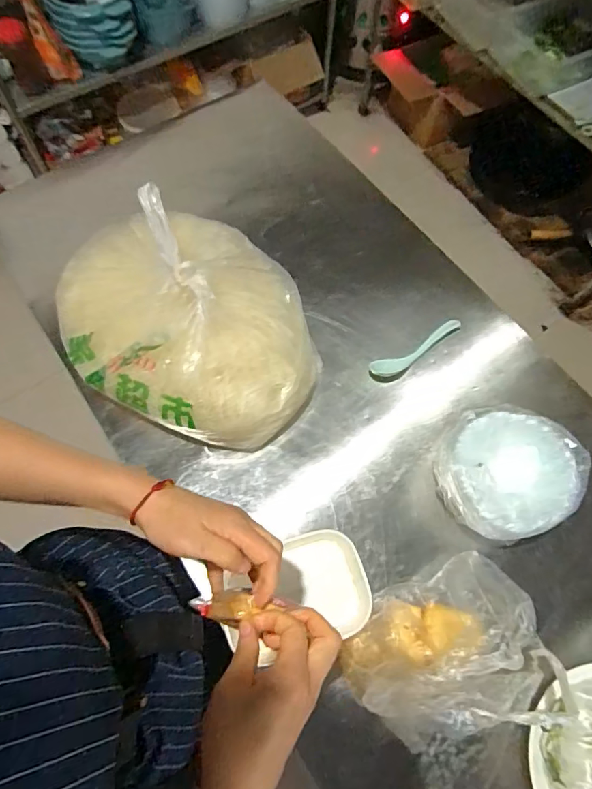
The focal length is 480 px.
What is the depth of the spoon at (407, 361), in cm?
70.2
